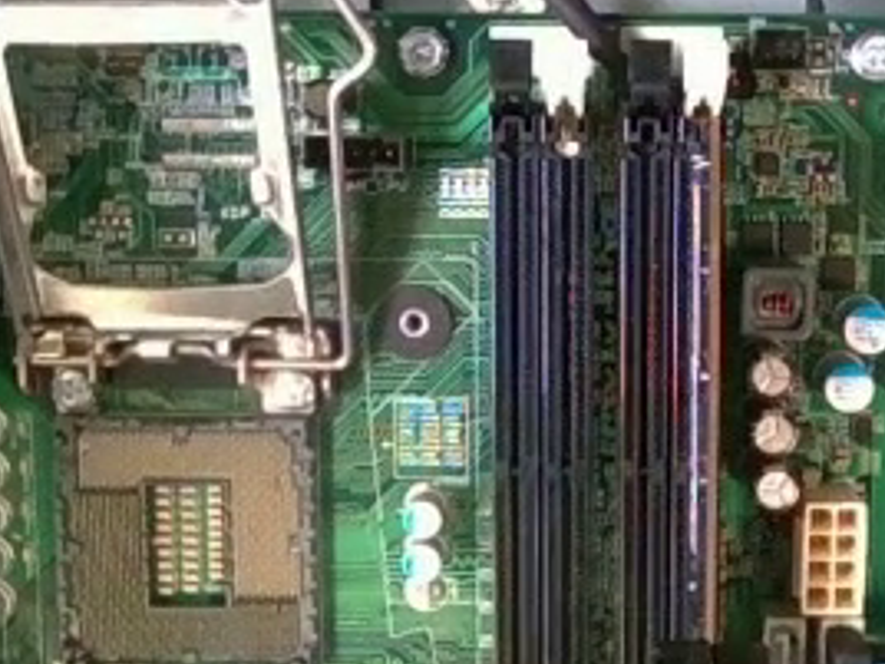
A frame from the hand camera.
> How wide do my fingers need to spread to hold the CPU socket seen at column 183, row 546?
About 1.6 in.
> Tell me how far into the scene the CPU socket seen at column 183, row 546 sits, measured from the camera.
About 8.4 in.
